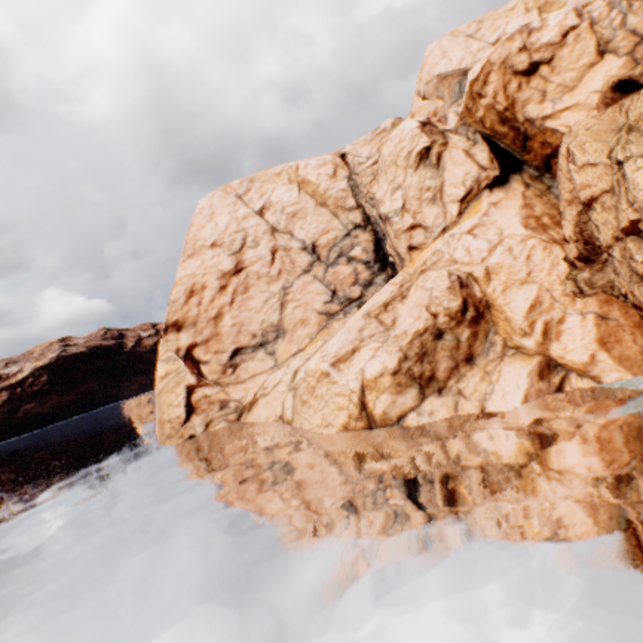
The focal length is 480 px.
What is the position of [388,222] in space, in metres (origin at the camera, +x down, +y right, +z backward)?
(-9.75, 6.44, -44.95)

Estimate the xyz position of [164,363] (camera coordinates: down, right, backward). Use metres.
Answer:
(4.30, -17.40, -53.47)

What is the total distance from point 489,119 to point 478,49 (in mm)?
28125

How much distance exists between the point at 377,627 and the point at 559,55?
4063 centimetres

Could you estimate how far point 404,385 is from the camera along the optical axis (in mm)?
30606

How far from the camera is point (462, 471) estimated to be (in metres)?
21.5

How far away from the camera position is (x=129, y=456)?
44965mm

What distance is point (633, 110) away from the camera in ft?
83.7

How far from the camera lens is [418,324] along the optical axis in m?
32.0

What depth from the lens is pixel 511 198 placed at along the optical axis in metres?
37.8

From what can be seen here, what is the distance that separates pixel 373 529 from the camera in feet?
62.9

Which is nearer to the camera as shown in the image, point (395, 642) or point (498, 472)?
point (395, 642)

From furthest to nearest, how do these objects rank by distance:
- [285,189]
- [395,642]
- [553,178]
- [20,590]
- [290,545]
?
[285,189], [553,178], [20,590], [290,545], [395,642]

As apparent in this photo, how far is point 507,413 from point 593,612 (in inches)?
582

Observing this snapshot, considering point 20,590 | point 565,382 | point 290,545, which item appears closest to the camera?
point 290,545

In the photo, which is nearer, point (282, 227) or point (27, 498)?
point (27, 498)

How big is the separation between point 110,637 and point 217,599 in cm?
373

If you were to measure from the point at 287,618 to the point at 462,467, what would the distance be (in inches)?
392

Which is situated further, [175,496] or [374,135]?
[374,135]

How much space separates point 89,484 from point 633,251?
40714 mm

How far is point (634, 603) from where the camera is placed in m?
12.1

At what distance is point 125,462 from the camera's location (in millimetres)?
43140

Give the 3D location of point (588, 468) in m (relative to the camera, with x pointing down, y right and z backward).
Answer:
(5.35, 9.96, -18.47)
